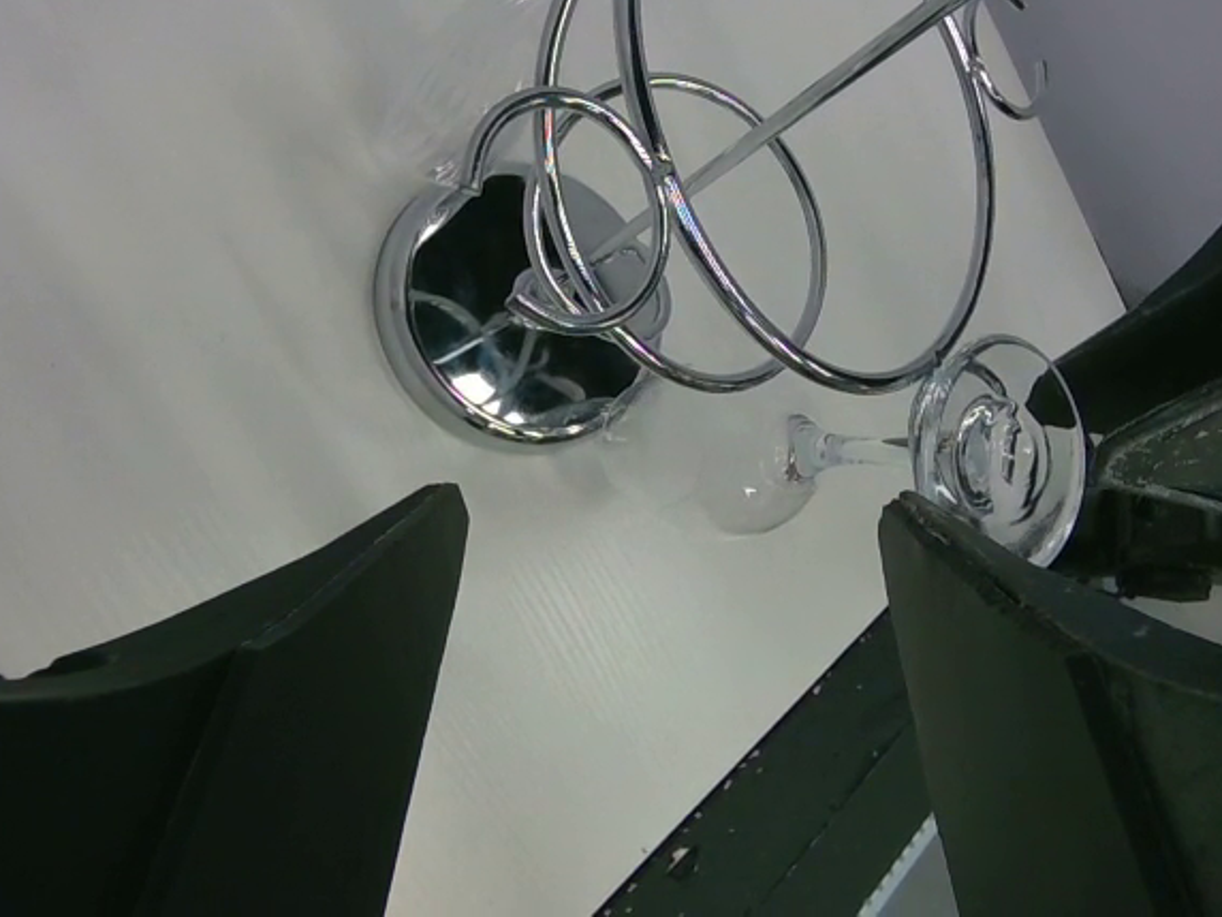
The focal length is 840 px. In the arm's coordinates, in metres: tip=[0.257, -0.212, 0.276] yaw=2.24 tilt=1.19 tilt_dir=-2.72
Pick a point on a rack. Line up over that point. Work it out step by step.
Rack: pixel (535, 409)
Where the gripper would land: (366, 573)
Gap right in the image ≈ 0.070 m
Gap up in the image ≈ 0.081 m
Image right, in the arm's axes = (cos(yaw), sin(yaw)) = (cos(2.24), sin(2.24)) = (-0.620, 0.784)
Image up, in the arm's axes = (-sin(yaw), cos(yaw)) = (-0.784, -0.620)
Move = gap right × image right + gap up × image up = 0.070 × (-0.620, 0.784) + 0.081 × (-0.784, -0.620) = (-0.107, 0.005) m
Target = tip + move = (0.257, -0.212) + (-0.107, 0.005) = (0.150, -0.207) m
Distance to move = √((-0.107)² + 0.005²) = 0.107 m
Lined up before moving (within 0.02 m)? 0.107 ≥ 0.02, so no
